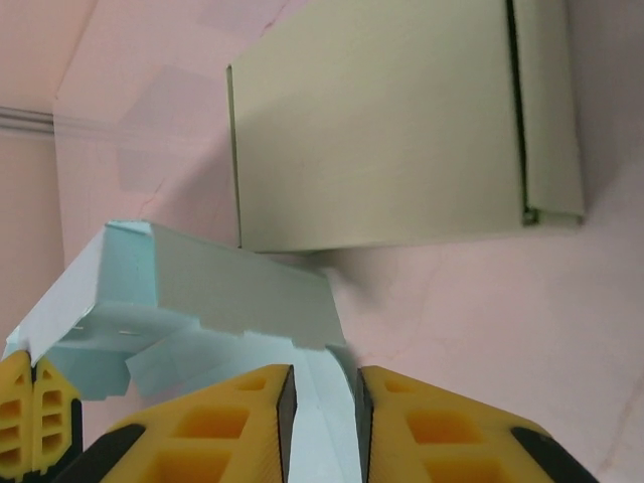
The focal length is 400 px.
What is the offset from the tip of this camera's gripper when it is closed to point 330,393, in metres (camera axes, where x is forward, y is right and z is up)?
(0.128, 0.005, -0.052)

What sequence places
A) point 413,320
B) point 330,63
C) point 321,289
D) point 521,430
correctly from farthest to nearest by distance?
point 321,289 → point 413,320 → point 330,63 → point 521,430

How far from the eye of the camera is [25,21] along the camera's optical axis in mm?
529

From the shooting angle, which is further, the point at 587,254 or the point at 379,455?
the point at 587,254

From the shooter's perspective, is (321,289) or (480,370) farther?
(321,289)

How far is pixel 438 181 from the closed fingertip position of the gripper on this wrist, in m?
0.069

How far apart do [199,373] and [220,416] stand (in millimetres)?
268

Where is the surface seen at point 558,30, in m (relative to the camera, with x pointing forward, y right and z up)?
(0.118, 0.072, 0.064)

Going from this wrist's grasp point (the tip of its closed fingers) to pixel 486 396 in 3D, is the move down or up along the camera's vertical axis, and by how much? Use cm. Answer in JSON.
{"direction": "down", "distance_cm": 2.8}

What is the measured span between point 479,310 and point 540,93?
3.42 inches

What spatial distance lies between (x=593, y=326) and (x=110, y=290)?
0.178 meters

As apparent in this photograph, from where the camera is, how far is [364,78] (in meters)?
0.141

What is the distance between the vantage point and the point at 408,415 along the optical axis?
6.8 cm

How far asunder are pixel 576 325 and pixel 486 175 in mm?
66

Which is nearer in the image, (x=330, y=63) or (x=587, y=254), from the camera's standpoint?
(x=587, y=254)

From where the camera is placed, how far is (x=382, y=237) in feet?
0.456

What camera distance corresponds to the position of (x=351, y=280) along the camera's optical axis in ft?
0.677

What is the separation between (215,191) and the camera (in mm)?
306

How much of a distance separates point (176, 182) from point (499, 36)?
1.008 feet

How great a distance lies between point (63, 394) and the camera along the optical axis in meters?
0.232

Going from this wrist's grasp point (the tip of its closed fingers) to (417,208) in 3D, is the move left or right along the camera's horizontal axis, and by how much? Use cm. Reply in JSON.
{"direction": "right", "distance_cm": 3.0}

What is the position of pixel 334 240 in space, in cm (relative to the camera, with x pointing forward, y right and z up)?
(15.6, 0.6, 0.0)

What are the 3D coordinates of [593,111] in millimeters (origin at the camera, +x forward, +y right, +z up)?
(127, 88, 42)

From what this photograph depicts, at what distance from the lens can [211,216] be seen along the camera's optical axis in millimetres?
311

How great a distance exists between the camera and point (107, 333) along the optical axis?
0.286 metres

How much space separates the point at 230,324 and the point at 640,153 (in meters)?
0.151

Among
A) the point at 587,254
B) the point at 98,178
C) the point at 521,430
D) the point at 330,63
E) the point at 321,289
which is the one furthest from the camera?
the point at 98,178
